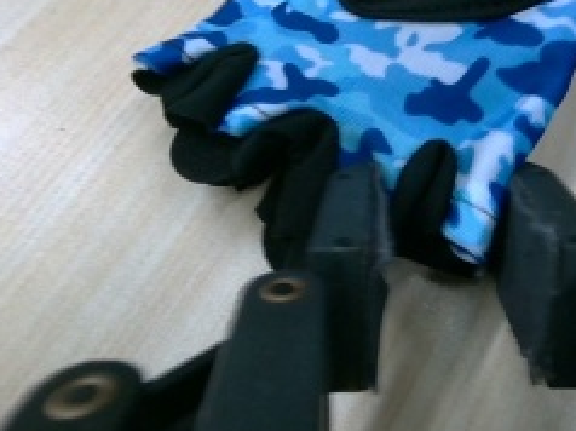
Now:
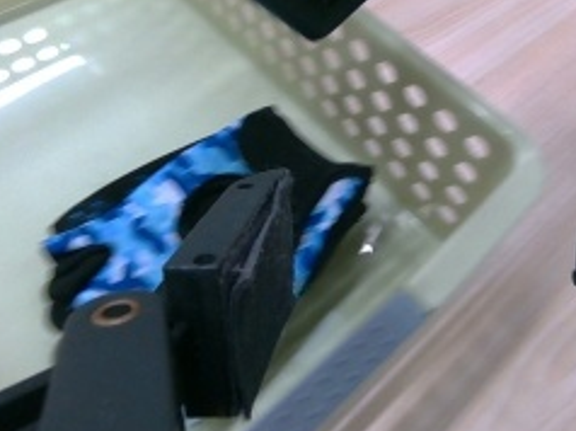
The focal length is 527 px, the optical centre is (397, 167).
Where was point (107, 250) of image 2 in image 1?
moved
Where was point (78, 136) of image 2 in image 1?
out of view
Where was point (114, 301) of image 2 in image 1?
on the gripper
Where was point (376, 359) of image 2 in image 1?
out of view
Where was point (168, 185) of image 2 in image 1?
moved
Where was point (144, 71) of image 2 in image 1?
out of view
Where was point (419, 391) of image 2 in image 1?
out of view
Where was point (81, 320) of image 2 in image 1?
on the gripper
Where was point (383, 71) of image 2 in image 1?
out of view
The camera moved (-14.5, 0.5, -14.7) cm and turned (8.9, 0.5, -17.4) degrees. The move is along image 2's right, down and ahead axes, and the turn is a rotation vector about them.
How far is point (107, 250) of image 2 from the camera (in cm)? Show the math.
Same point in image 1: it moved, so can't triangulate
Estimated depth ≈ 19.5 cm
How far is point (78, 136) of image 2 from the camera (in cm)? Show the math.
Same point in image 1: out of view, so can't triangulate
Estimated depth ≈ 25.0 cm
